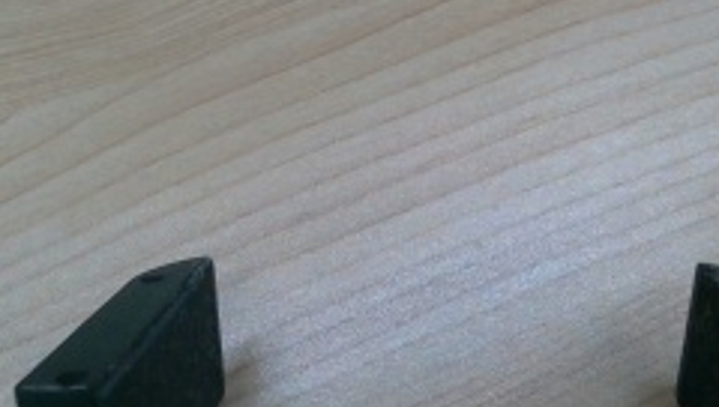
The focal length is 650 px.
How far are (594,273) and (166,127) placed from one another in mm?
91

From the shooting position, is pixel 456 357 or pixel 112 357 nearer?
pixel 112 357

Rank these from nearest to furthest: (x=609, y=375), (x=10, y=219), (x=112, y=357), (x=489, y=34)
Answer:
1. (x=112, y=357)
2. (x=609, y=375)
3. (x=10, y=219)
4. (x=489, y=34)

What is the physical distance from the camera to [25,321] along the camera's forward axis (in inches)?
4.58

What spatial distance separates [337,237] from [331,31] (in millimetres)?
54

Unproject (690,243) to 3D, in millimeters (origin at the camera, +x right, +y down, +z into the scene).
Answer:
(63, 8, 120)

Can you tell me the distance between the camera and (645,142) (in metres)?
0.13

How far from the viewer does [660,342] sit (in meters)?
0.11

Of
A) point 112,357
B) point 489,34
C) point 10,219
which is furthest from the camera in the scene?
point 489,34

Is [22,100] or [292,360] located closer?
[292,360]

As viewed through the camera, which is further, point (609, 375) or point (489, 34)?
point (489, 34)

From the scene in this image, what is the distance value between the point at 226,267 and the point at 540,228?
6.0 centimetres

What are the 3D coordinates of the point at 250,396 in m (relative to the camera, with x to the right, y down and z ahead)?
(-0.018, 0.033, 0.108)

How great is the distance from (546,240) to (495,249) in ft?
0.03

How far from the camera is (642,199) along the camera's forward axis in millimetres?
125

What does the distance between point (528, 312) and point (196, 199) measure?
0.220ft

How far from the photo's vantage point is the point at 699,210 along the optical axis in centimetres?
12.4

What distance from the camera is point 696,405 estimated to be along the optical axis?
0.314ft

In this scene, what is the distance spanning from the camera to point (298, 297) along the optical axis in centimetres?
11.7

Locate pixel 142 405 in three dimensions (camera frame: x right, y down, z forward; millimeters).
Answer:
(-23, 22, 69)

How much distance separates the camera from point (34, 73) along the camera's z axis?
14.8 centimetres

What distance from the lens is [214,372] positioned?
0.09m

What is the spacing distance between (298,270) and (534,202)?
48 millimetres
